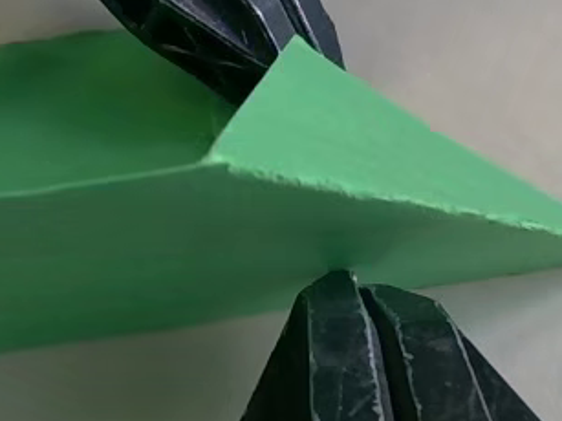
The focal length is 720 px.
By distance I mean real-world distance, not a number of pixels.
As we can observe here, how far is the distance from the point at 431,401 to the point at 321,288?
0.022 m

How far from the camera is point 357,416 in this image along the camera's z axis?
64 mm

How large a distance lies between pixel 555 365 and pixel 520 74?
0.209ft

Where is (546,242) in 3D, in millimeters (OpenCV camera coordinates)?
(41, 5, 109)

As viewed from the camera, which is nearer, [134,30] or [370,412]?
[370,412]

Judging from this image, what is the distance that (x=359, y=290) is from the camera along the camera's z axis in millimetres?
87

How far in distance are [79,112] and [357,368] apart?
0.317 feet

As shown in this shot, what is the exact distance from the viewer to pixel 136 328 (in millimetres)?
109

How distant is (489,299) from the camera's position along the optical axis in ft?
0.375

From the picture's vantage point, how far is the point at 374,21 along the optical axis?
6.10 inches

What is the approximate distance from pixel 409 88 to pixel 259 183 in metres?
0.079

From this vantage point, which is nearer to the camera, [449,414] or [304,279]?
[449,414]

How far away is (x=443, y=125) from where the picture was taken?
0.137m

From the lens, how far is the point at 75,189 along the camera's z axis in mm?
69

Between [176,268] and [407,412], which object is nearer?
[407,412]

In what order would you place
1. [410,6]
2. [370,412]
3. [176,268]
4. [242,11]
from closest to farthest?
[370,412] → [176,268] → [242,11] → [410,6]

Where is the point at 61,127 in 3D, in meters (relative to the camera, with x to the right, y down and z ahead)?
(-0.043, -0.016, 0.144)

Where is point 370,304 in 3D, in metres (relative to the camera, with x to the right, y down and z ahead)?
(0.010, 0.011, 0.082)

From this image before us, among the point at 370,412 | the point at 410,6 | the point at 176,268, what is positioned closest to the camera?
the point at 370,412

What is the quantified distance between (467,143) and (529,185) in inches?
0.69

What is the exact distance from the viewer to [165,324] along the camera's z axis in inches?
4.30

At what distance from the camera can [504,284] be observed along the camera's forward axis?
0.381 feet
